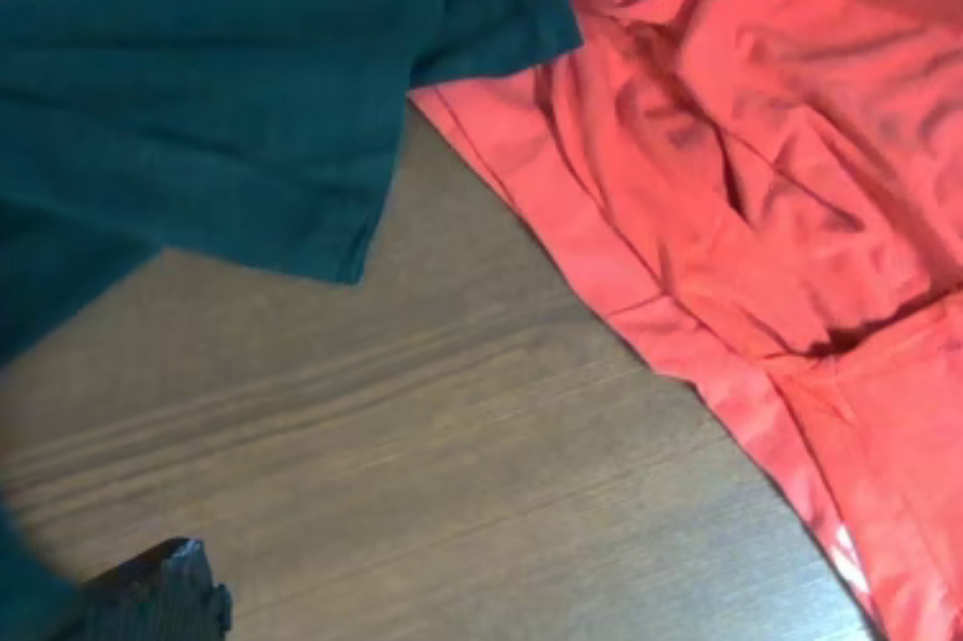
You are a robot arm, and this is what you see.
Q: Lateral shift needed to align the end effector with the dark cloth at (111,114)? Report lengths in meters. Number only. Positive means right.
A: -0.239
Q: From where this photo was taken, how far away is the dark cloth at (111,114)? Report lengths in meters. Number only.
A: 0.398
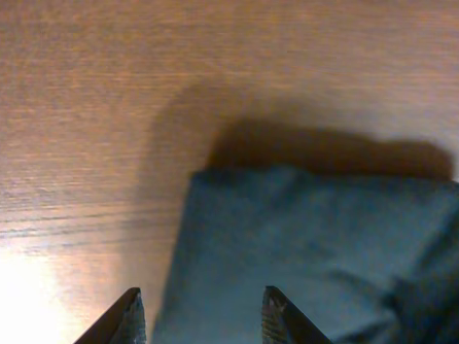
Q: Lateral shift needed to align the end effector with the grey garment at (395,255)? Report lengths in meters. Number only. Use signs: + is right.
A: 0.111
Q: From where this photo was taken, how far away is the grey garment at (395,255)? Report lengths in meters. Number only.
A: 0.193
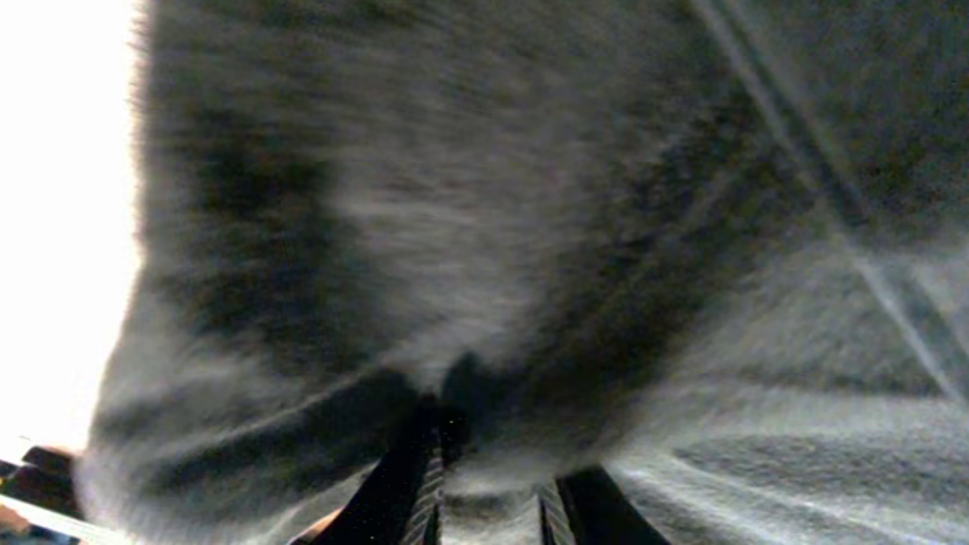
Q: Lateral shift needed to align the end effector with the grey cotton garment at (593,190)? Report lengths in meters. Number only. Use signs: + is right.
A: 0.012
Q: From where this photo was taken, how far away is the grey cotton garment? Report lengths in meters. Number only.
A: 0.060
